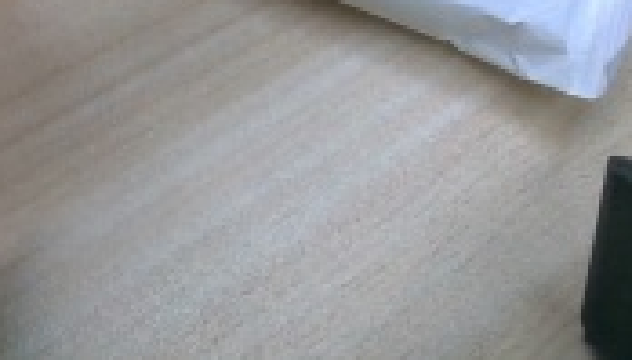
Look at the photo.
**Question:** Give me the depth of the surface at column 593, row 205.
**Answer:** roughly 11.7 centimeters

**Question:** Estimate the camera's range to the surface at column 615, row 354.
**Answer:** roughly 10.1 centimeters

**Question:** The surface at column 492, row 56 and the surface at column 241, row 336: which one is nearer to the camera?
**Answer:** the surface at column 241, row 336

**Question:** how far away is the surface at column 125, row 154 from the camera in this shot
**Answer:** roughly 11.2 centimeters

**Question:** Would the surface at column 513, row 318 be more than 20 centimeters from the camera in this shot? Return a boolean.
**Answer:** false

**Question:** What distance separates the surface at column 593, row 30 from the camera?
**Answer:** roughly 11.9 centimeters

